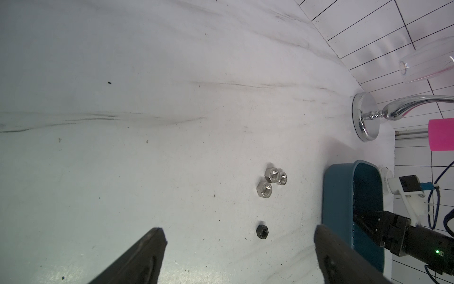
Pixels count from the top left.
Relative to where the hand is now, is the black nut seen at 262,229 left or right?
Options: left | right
right
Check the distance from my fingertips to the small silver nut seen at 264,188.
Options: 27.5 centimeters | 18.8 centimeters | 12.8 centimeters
18.8 centimeters
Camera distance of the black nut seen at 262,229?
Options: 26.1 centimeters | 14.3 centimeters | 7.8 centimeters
26.1 centimeters
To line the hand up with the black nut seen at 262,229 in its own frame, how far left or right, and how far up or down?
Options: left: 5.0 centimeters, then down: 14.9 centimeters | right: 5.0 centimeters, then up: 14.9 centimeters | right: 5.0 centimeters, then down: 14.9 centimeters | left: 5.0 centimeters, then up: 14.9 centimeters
right: 5.0 centimeters, then down: 14.9 centimeters
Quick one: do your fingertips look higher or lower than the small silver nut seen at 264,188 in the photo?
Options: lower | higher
lower
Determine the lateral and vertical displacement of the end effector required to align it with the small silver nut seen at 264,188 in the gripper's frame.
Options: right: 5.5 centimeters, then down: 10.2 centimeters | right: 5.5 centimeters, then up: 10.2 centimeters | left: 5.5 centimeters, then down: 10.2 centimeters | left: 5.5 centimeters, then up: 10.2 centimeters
right: 5.5 centimeters, then down: 10.2 centimeters
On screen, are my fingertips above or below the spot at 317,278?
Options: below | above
above
